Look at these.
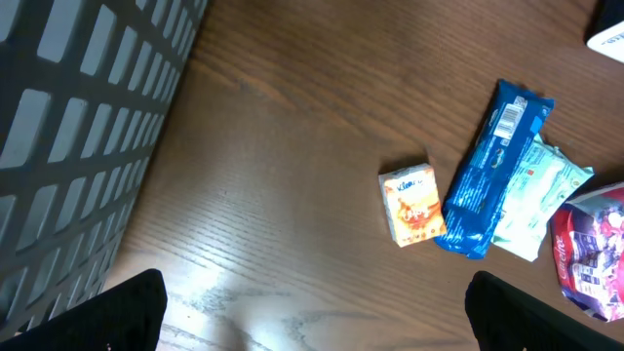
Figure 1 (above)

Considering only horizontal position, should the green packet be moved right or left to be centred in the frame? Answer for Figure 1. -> Left.
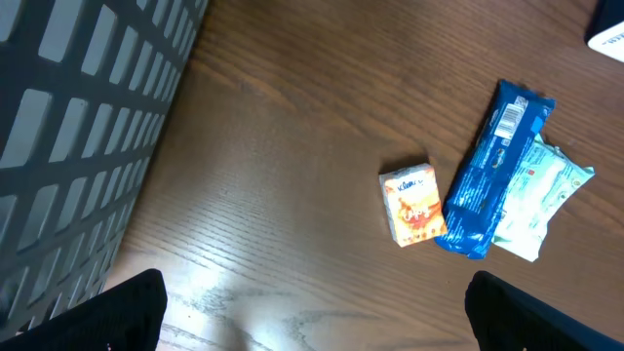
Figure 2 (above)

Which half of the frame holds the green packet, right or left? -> Right.
